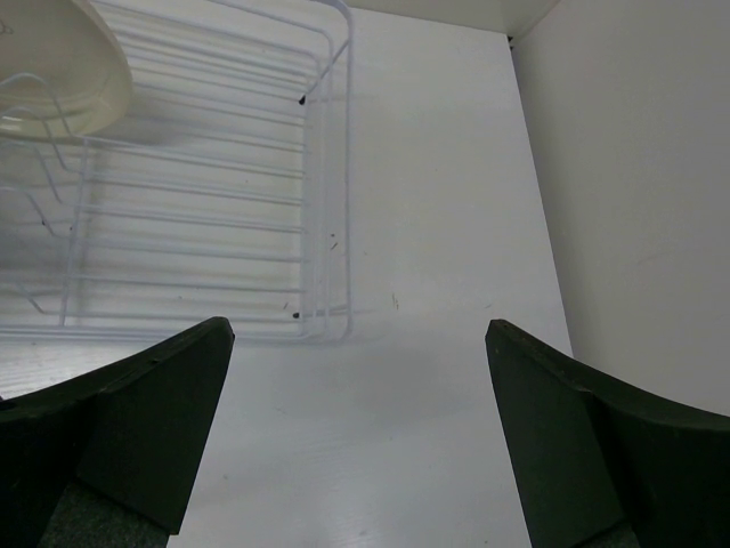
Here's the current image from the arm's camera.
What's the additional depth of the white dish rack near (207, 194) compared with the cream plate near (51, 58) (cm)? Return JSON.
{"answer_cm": 11.6}
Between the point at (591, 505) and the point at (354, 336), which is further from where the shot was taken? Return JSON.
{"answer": "point at (354, 336)"}
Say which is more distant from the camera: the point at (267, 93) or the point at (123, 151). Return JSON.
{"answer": "point at (267, 93)"}
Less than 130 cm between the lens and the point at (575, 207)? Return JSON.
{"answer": true}
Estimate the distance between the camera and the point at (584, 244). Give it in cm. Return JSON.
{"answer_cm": 57.2}
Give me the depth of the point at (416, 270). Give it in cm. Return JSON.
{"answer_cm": 50.1}
